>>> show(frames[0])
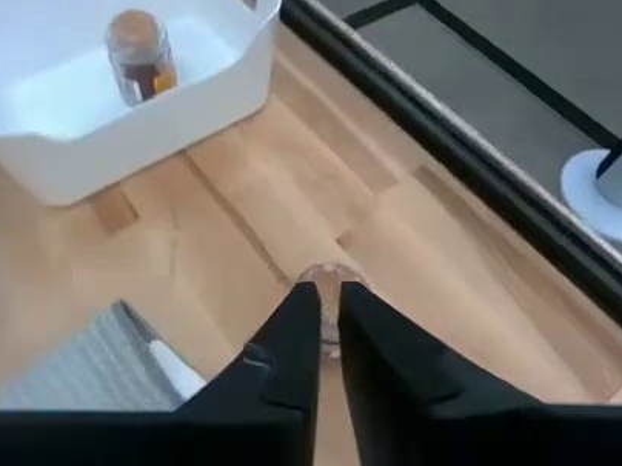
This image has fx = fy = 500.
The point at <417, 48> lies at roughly 1.684 m from the camera.
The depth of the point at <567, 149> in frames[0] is 1.485 m.
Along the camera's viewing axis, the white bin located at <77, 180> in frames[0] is 0.300 m out.
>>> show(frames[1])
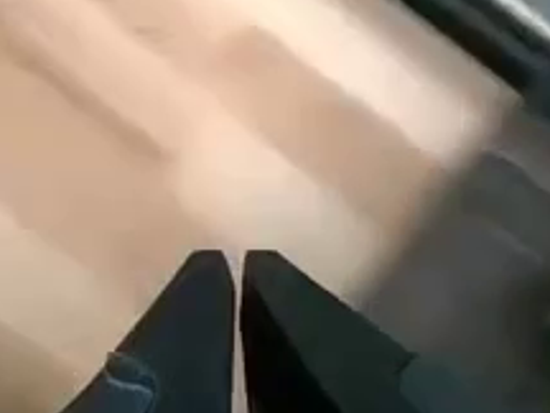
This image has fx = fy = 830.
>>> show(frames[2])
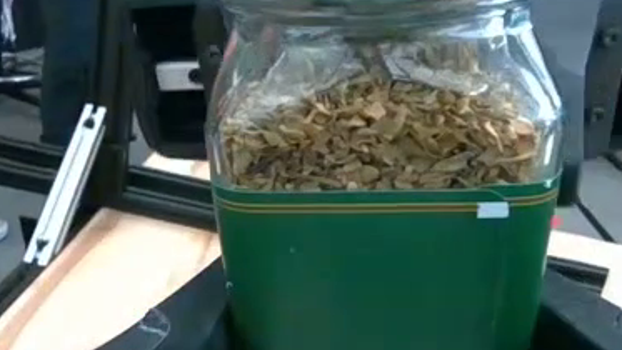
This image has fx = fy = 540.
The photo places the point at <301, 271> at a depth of 0.068 m.
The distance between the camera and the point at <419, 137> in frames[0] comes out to 0.355 m.
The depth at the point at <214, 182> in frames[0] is 0.332 m.
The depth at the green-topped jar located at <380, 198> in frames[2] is 0.063 m.
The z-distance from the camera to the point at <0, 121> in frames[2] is 2.508 m.
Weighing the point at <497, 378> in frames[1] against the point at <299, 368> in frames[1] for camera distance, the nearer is the point at <299, 368> in frames[1].
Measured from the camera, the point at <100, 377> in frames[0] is 0.257 m away.
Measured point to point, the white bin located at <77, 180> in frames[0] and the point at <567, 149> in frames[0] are 1.496 m apart.
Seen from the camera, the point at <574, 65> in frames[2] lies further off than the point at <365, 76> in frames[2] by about 0.074 m.
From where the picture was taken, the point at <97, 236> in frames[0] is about 0.307 m away.
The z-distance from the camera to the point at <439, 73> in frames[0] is 1.627 m.
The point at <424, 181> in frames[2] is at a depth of 0.062 m.
